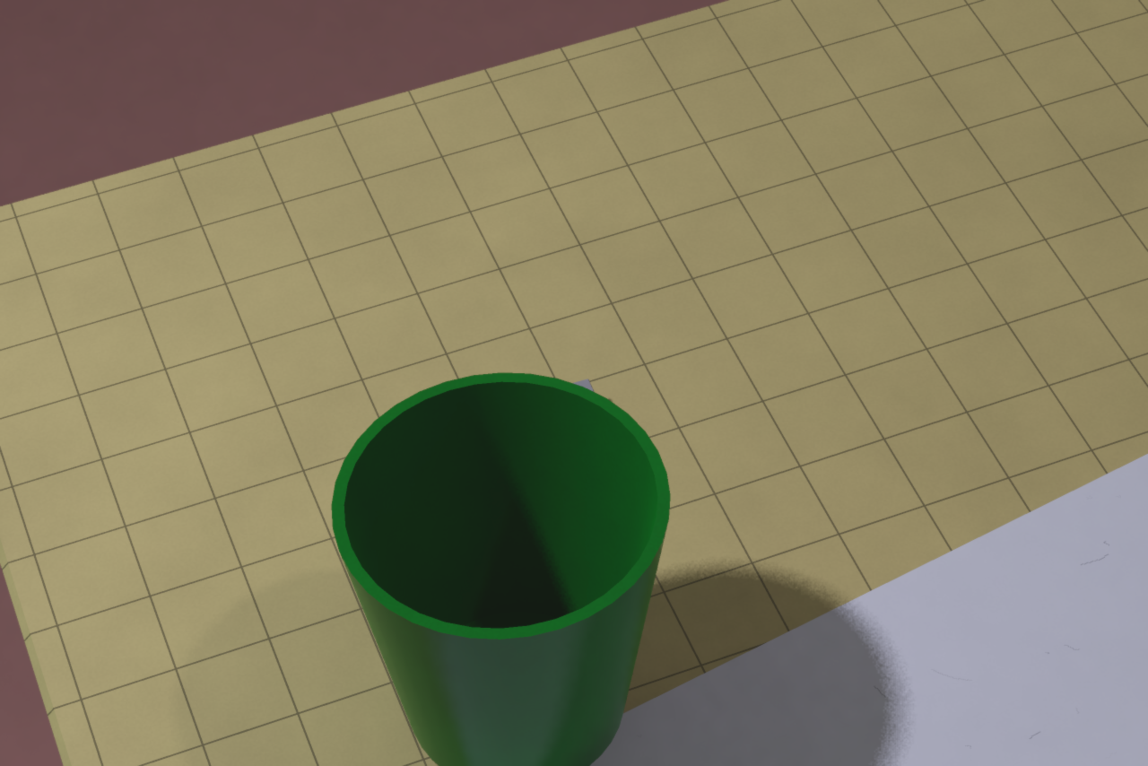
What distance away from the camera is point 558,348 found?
78.4 centimetres

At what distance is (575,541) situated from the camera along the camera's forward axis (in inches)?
27.30

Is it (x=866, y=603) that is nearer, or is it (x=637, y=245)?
(x=866, y=603)

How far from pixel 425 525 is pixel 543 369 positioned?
10.5 cm

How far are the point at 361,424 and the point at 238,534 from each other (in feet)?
0.162

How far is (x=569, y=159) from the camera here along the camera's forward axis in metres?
0.834

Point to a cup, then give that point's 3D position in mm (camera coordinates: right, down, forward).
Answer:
[505, 550], at (-18, 43, 702)

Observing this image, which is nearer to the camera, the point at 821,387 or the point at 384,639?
the point at 384,639

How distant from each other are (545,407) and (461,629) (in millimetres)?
73

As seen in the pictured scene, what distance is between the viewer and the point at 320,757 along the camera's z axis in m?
0.695

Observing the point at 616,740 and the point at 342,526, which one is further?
the point at 616,740

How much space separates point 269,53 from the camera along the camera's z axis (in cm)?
197.4

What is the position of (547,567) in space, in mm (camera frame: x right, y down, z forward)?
(-7, 47, 704)

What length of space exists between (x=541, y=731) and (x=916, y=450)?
155 mm

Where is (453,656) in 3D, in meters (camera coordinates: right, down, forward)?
(-0.028, 0.062, 0.626)

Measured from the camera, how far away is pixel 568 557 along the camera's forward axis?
2.293ft

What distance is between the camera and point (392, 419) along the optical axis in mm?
659

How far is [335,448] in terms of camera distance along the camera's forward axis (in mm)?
762
